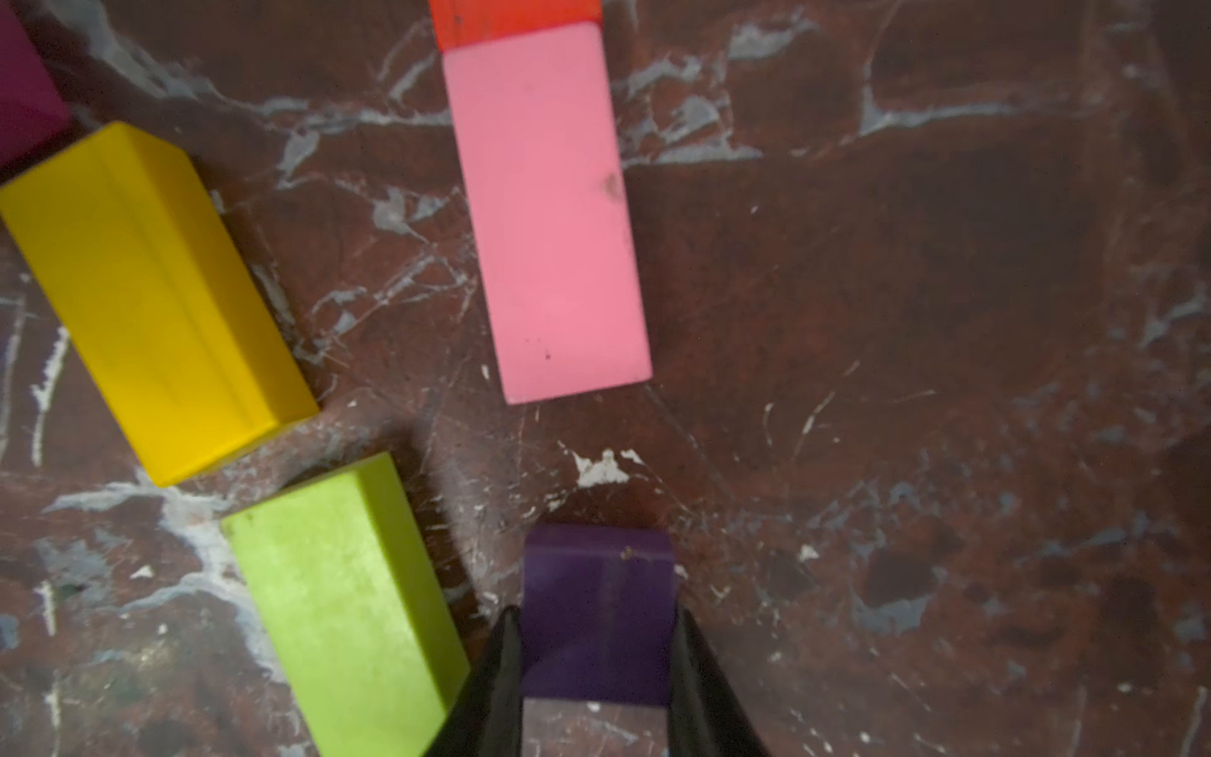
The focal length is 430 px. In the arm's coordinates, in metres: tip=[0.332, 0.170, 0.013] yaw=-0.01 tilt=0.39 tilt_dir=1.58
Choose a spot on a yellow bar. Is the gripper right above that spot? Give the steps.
Yellow bar: at (111, 219)
Where the gripper would land: (594, 623)
Gap right in the image ≈ -0.091 m
Gap up in the image ≈ 0.079 m
Image right, in the arm's axes = (cos(yaw), sin(yaw)) = (cos(-0.01), sin(-0.01)) = (1.000, -0.010)
Image up, in the arm's axes = (-sin(yaw), cos(yaw)) = (0.010, 1.000)
Move = gap right × image right + gap up × image up = -0.091 × (1.000, -0.010) + 0.079 × (0.010, 1.000) = (-0.090, 0.080) m
Target = tip + move = (0.332, 0.170) + (-0.090, 0.080) = (0.242, 0.250) m
Length of the move = √((-0.090)² + 0.080²) = 0.120 m
Lined up (within 0.02 m)? 0.120 ≥ 0.02, so no
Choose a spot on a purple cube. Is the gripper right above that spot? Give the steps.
Purple cube: at (599, 603)
Where the gripper would land: (594, 623)
Gap right in the image ≈ 0.001 m
Gap up in the image ≈ 0.010 m
Image right, in the arm's axes = (cos(yaw), sin(yaw)) = (cos(-0.01), sin(-0.01)) = (1.000, -0.010)
Image up, in the arm's axes = (-sin(yaw), cos(yaw)) = (0.010, 1.000)
Move = gap right × image right + gap up × image up = 0.001 × (1.000, -0.010) + 0.010 × (0.010, 1.000) = (0.001, 0.010) m
Target = tip + move = (0.332, 0.170) + (0.001, 0.010) = (0.333, 0.180) m
Length of the move = √(0.001² + 0.010²) = 0.010 m
Lined up (within 0.02 m)? 0.010 < 0.02, so yes
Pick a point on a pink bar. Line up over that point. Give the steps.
Pink bar: at (527, 85)
Where the gripper would land: (594, 623)
Gap right in the image ≈ -0.012 m
Gap up in the image ≈ 0.101 m
Image right, in the arm's axes = (cos(yaw), sin(yaw)) = (cos(-0.01), sin(-0.01)) = (1.000, -0.010)
Image up, in the arm's axes = (-sin(yaw), cos(yaw)) = (0.010, 1.000)
Move = gap right × image right + gap up × image up = -0.012 × (1.000, -0.010) + 0.101 × (0.010, 1.000) = (-0.011, 0.101) m
Target = tip + move = (0.332, 0.170) + (-0.011, 0.101) = (0.321, 0.271) m
Length of the move = √((-0.011)² + 0.101²) = 0.102 m
Lined up before the move (within 0.02 m)? 0.102 ≥ 0.02, so no
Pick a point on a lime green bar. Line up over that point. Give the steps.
Lime green bar: at (330, 545)
Where the gripper would land: (594, 623)
Gap right in the image ≈ -0.052 m
Gap up in the image ≈ 0.020 m
Image right, in the arm's axes = (cos(yaw), sin(yaw)) = (cos(-0.01), sin(-0.01)) = (1.000, -0.010)
Image up, in the arm's axes = (-sin(yaw), cos(yaw)) = (0.010, 1.000)
Move = gap right × image right + gap up × image up = -0.052 × (1.000, -0.010) + 0.020 × (0.010, 1.000) = (-0.052, 0.021) m
Target = tip + move = (0.332, 0.170) + (-0.052, 0.021) = (0.280, 0.191) m
Length of the move = √((-0.052)² + 0.021²) = 0.056 m
Lined up before the move (within 0.02 m)? 0.056 ≥ 0.02, so no
